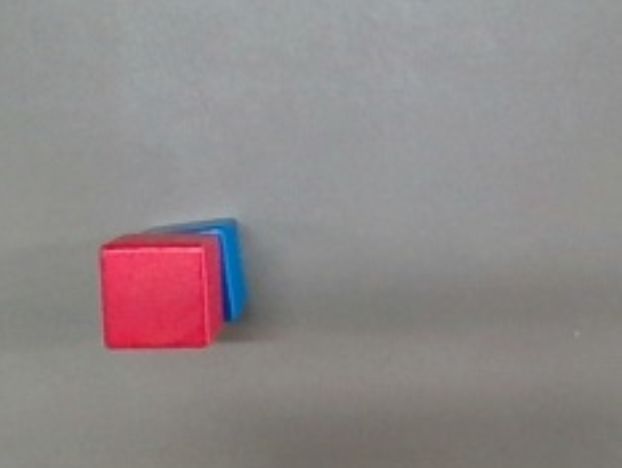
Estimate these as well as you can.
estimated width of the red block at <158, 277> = 5 centimetres.
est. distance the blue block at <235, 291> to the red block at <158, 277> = 7 centimetres.
